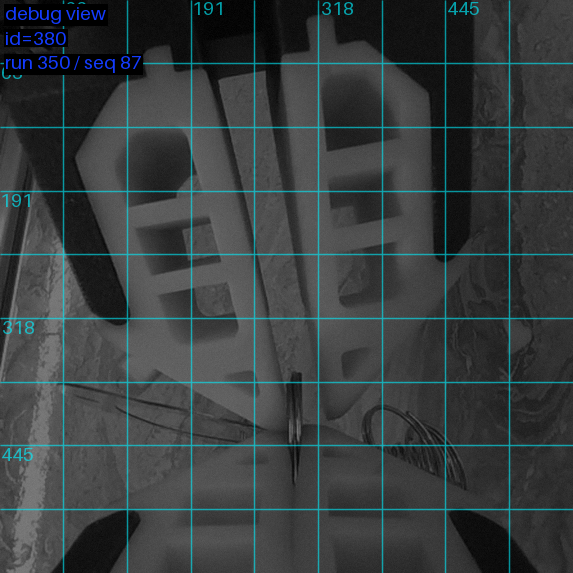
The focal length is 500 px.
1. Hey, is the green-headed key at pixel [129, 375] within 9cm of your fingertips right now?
No
